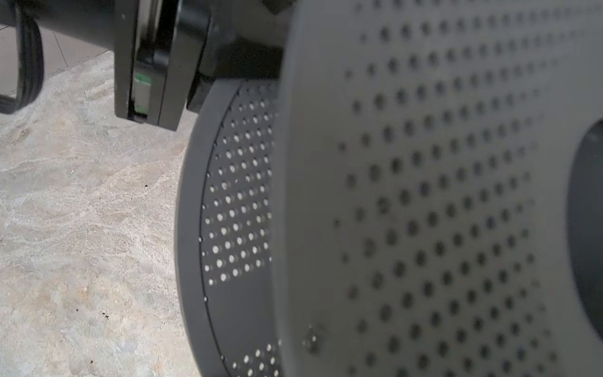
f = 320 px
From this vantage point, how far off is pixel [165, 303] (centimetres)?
Approximately 33.0cm.

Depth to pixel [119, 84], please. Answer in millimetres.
Approximately 116mm.

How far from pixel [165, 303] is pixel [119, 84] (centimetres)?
Approximately 28.1cm.

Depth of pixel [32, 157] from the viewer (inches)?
Approximately 14.6in.

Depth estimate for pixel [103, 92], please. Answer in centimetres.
Approximately 45.6cm.

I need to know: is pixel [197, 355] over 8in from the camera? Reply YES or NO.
NO.

